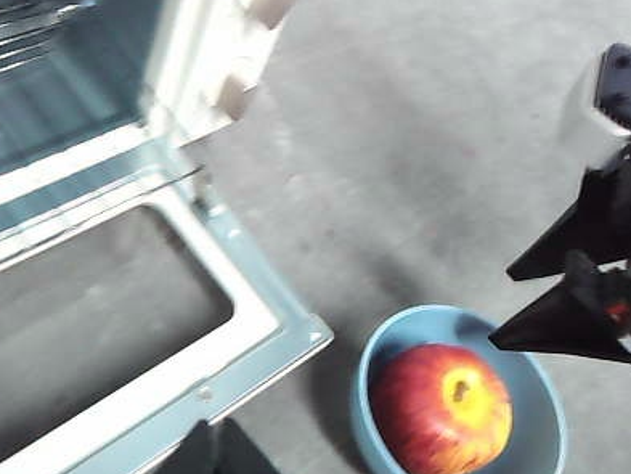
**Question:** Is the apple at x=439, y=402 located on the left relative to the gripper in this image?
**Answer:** no

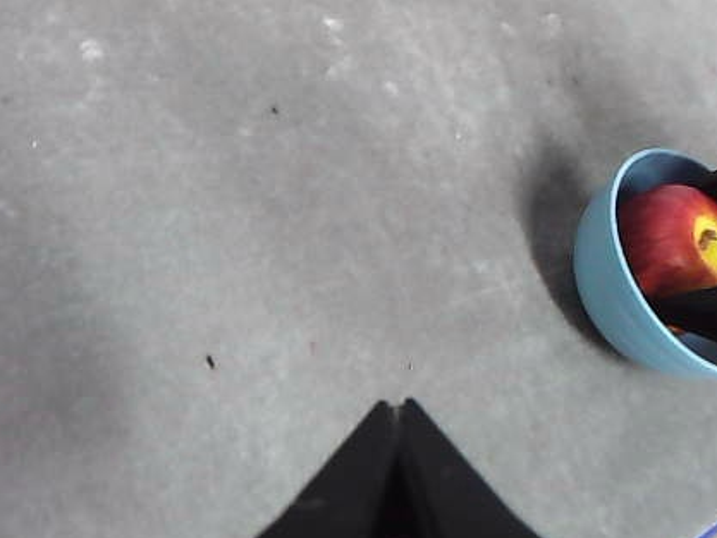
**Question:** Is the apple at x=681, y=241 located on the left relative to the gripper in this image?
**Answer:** no

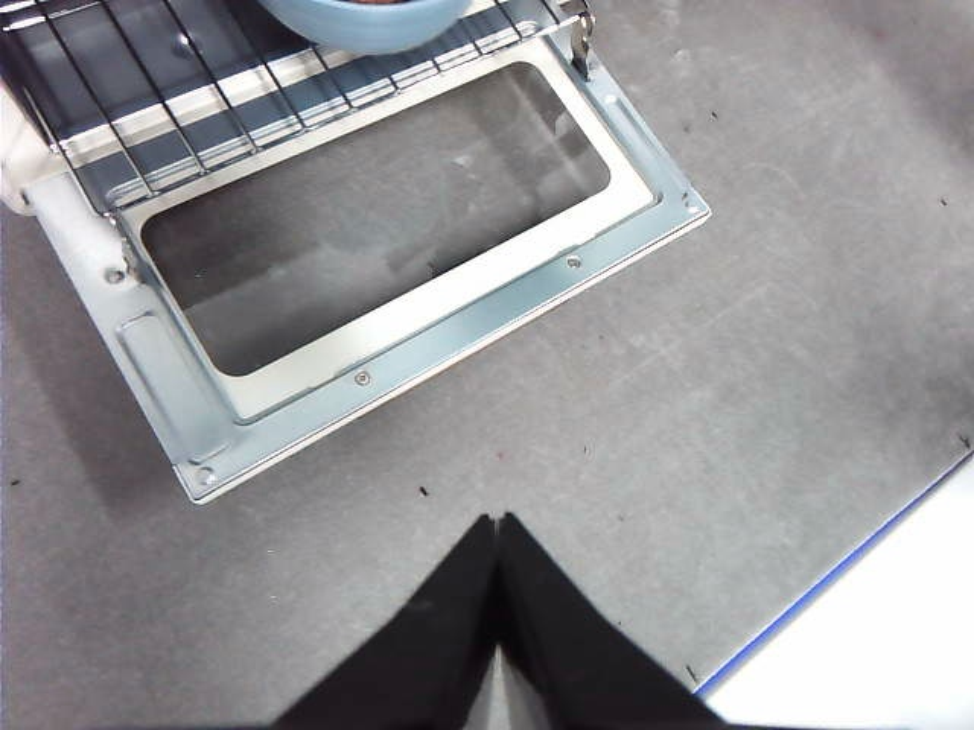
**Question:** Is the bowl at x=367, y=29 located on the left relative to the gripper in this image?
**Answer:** yes

